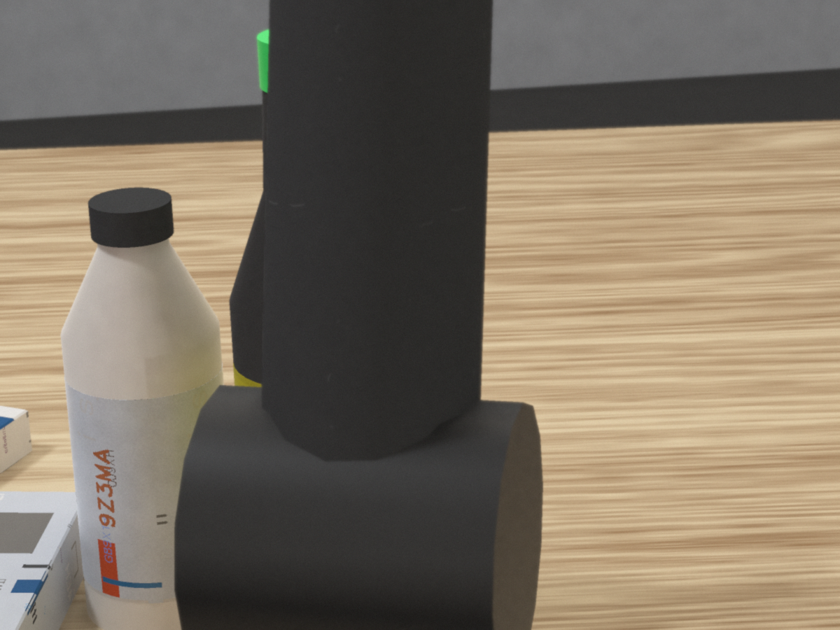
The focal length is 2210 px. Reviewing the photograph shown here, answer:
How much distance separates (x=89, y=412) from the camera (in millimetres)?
802

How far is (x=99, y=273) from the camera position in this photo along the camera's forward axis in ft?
2.610

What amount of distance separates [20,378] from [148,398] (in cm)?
29.5

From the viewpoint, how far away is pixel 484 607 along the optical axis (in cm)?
46.3

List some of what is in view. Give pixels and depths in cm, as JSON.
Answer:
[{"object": "bottle", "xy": [134, 404], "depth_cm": 79.4}]

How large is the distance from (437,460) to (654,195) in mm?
855

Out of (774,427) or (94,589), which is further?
(774,427)

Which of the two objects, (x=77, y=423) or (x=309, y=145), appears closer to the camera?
(x=309, y=145)

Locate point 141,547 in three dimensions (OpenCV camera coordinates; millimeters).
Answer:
(-103, 86, 815)

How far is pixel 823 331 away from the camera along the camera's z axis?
1098 millimetres

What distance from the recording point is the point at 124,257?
0.792m

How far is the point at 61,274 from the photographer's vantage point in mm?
1212

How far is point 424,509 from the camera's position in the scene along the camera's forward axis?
1.530 feet

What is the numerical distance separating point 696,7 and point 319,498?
3876 millimetres

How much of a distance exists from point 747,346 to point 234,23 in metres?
3.166

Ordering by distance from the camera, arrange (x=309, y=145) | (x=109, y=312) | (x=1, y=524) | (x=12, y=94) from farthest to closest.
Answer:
1. (x=12, y=94)
2. (x=1, y=524)
3. (x=109, y=312)
4. (x=309, y=145)

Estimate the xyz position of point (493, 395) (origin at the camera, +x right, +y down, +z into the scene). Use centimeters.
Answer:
(3.5, 3.8, 103.6)

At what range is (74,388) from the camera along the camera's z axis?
80.5cm
